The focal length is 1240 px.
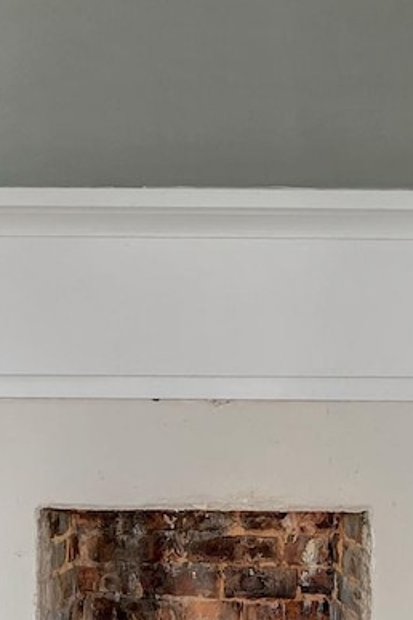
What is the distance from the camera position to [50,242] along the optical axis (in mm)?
2594

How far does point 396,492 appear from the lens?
2710mm

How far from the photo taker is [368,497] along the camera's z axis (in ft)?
8.92

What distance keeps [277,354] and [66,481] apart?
0.54 metres

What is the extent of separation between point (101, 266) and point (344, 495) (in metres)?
0.72

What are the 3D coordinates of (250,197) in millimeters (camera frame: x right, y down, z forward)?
(87, -224, 2472)

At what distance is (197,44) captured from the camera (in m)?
2.68

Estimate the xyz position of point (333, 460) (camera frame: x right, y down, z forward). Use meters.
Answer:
(0.27, 0.32, 2.72)

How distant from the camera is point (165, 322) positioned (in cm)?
261

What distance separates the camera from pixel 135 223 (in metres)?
2.56

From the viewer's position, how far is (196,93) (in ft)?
8.82

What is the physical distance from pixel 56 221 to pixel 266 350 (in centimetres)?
51

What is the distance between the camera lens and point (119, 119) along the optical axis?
269 centimetres

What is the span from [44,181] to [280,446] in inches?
30.3

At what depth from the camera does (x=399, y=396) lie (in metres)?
2.65

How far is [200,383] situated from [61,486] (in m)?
0.38

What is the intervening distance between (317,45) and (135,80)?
0.40m

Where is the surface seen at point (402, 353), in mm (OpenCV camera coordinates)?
(411, 89, 2629)
